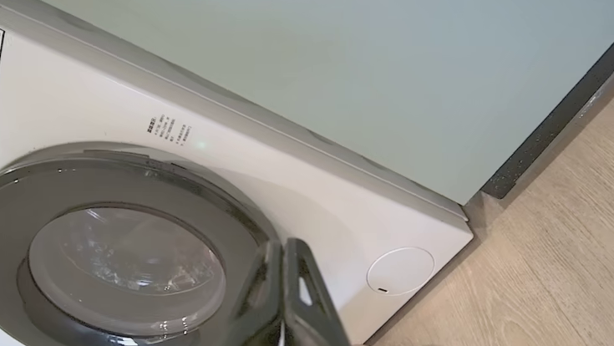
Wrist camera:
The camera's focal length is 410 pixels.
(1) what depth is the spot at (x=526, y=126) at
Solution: It's roughly 55.4 centimetres from the lens.
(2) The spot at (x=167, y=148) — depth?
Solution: Approximately 49.1 centimetres.
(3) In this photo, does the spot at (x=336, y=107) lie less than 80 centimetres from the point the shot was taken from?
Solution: Yes.
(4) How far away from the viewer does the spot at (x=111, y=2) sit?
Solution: I'd estimate 40.2 centimetres.
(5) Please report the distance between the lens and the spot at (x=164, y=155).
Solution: It's 49.8 centimetres away.
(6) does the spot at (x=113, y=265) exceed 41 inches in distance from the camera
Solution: No.
